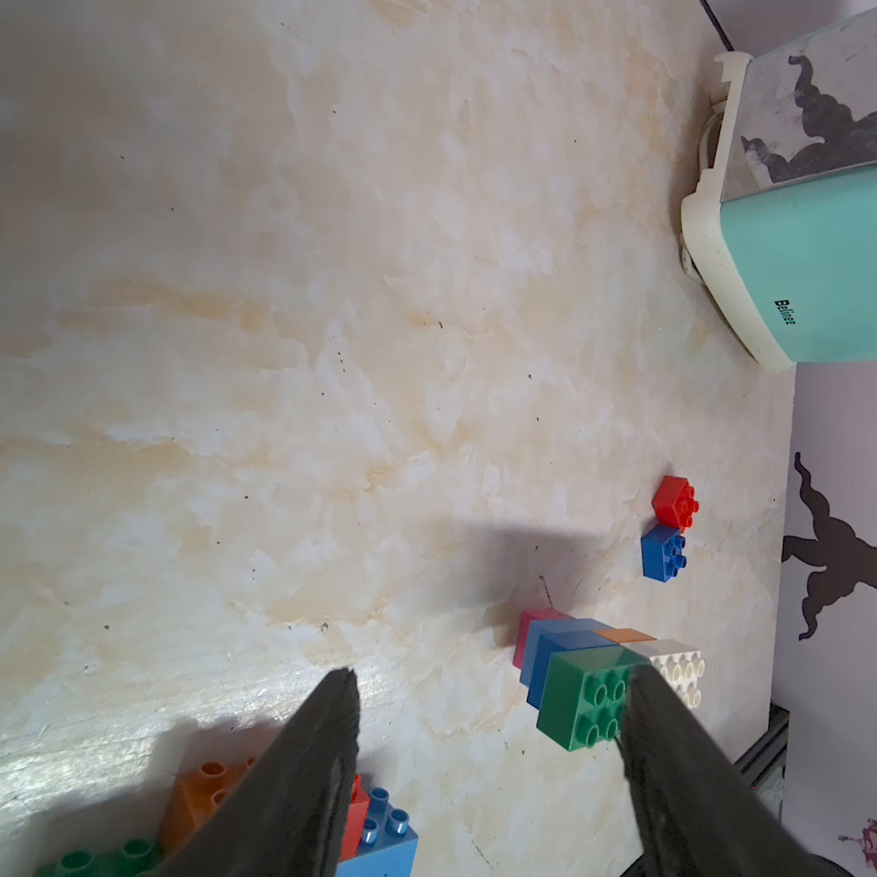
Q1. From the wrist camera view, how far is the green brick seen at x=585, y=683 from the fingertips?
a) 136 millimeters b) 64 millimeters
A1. a) 136 millimeters

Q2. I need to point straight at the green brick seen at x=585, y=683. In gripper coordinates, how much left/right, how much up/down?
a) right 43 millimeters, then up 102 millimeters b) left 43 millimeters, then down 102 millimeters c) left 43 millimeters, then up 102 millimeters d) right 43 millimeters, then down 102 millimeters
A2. d) right 43 millimeters, then down 102 millimeters

